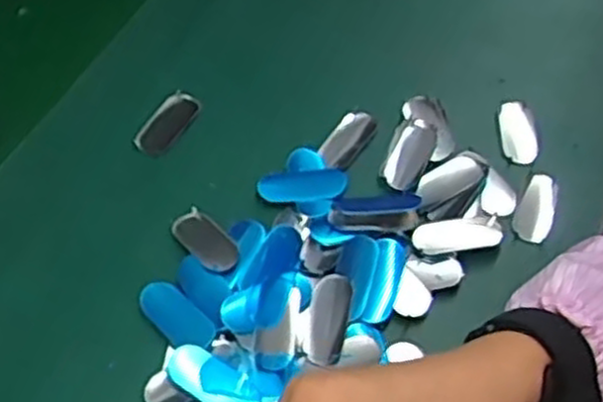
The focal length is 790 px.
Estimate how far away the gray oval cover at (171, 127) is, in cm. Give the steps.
Opposite edges: (191, 95), (142, 152)
True size: about 5.4 cm
Apparent size = sqrt((191 - 142)^2 + (152 - 95)^2) = 75 px
Distance from the camera = focal length * true size / apparent size = 790 * 5.4 / 75 = 56.9 cm
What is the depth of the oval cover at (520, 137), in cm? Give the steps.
Opposite edges: (514, 101), (522, 165)
True size: about 4.8 cm
Apparent size = sqrt((522 - 514)^2 + (165 - 101)^2) = 64 px
Distance from the camera = focal length * true size / apparent size = 790 * 4.8 / 64 = 59.2 cm
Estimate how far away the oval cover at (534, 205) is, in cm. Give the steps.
Opposite edges: (549, 175), (525, 241)
True size: about 4.8 cm
Apparent size = sqrt((549 - 525)^2 + (241 - 175)^2) = 70 px
Distance from the camera = focal length * true size / apparent size = 790 * 4.8 / 70 = 54.2 cm
